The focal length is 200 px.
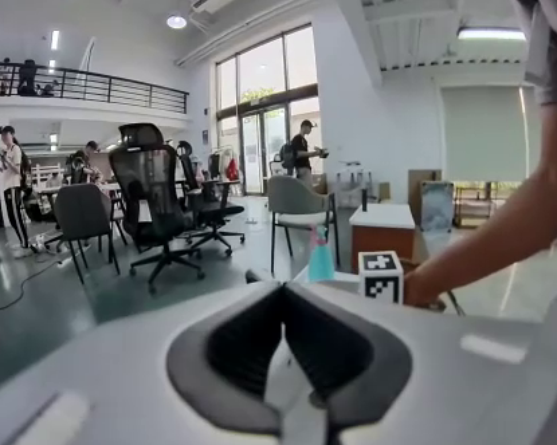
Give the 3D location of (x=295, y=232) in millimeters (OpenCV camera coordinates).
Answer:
(230, 135, 2684)

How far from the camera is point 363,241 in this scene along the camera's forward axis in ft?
4.39

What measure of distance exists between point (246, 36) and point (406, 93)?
425.1 centimetres

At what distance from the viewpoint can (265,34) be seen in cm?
377.1

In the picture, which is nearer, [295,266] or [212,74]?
[295,266]

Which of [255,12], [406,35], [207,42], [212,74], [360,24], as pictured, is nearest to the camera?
[360,24]

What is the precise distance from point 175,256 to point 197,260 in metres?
0.30

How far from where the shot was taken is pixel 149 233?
4.354 ft

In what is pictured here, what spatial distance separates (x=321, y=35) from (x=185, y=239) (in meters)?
4.78

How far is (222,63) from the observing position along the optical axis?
489.6 cm

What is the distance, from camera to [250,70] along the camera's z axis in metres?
4.57

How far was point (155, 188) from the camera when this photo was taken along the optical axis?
128.0 cm

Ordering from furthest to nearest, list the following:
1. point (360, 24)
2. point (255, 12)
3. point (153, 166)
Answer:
point (255, 12)
point (360, 24)
point (153, 166)

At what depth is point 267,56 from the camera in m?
4.21

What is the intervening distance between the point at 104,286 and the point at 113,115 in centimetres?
475.6

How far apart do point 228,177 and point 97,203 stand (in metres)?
4.15

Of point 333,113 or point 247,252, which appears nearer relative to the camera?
point 247,252

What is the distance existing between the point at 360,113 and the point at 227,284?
381.7 cm

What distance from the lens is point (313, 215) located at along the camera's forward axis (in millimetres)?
1543

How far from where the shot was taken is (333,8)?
2791 millimetres

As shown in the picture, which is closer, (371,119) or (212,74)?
(371,119)

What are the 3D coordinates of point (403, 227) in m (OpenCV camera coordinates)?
(0.783, 0.052, 1.173)

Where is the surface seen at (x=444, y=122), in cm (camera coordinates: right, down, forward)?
(310.2, -171.0, 279.5)
